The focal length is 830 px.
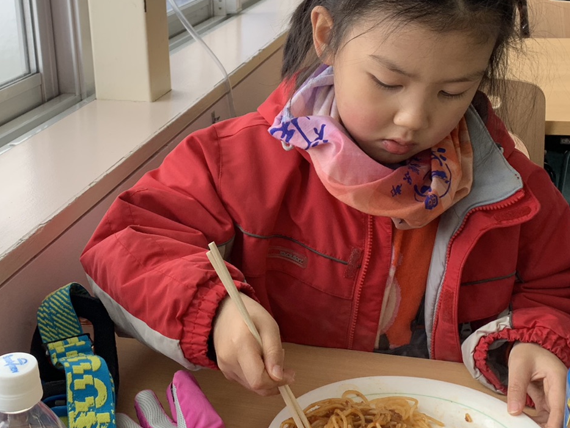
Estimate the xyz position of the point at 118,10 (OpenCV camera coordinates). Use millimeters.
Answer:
(-368, -453, 1799)

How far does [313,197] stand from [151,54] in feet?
2.45

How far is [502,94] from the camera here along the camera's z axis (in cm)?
143

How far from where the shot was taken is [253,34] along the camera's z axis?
2.73 m

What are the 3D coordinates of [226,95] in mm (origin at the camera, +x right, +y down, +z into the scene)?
(-151, -308, 2154)

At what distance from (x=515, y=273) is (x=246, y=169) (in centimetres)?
42

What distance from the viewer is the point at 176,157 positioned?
1228 mm

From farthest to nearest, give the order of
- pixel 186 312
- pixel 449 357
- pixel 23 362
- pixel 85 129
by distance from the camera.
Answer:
pixel 85 129
pixel 449 357
pixel 186 312
pixel 23 362

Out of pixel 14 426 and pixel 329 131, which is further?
pixel 329 131

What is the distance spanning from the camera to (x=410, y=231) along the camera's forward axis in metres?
1.29

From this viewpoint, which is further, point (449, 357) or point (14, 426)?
point (449, 357)

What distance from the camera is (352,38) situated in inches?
45.5

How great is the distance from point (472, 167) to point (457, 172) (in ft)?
0.15

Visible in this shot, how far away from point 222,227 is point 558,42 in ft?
6.57

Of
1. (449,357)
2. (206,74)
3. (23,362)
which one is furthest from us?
(206,74)

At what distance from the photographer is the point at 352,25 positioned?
1.16 metres

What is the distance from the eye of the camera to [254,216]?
1240 millimetres

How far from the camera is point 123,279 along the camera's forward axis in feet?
3.47

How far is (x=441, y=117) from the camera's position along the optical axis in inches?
44.5

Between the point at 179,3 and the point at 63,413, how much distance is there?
2.08 meters

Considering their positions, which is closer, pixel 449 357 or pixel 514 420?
pixel 514 420

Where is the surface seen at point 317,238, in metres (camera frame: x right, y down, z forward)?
(0.05, 0.04, 1.28)

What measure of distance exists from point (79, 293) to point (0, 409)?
1.65 ft
